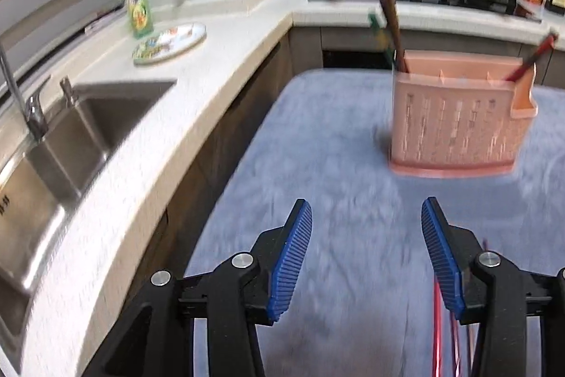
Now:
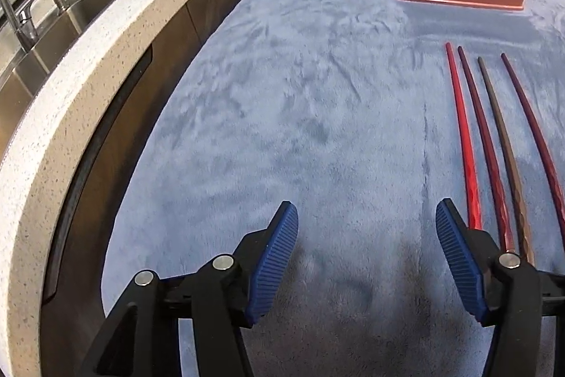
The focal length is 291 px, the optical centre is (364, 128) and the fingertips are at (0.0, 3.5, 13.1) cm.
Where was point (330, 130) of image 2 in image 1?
[331, 327]
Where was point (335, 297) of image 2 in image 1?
out of view
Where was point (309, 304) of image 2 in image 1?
out of view
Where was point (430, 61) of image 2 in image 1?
[417, 257]
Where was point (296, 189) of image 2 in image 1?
[305, 373]
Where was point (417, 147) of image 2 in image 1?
[398, 342]
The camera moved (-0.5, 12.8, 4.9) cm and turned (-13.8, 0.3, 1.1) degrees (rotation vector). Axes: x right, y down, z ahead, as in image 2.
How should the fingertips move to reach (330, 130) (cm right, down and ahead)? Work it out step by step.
Match in image 1: (331, 327)
Lens distortion: too large to triangulate
Estimated depth ≈ 21.8 cm
Right of the camera = (x - centre x) * depth / focal length = (330 - 364) * 21.8 / 291 = -2.5 cm
Down from the camera = (y - centre y) * depth / focal length = (130 - 128) * 21.8 / 291 = 0.1 cm
Offset = (right, down, depth) - fingertips = (-2.5, 0.1, 21.8) - (0.0, 3.5, 13.1) = (-2.5, -3.4, 8.7) cm
Between the fingers? no
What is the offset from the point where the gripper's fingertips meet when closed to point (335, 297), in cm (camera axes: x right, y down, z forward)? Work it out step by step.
Match in image 1: out of view, so can't triangulate
Estimated depth ≈ 14.7 cm
Right of the camera ≈ -1.7 cm
Down from the camera ≈ 9.8 cm
Offset = (right, down, depth) - fingertips = (-1.7, 9.8, 14.7) - (0.0, 3.5, 13.1) = (-1.7, 6.3, 1.6) cm
Between the fingers? no
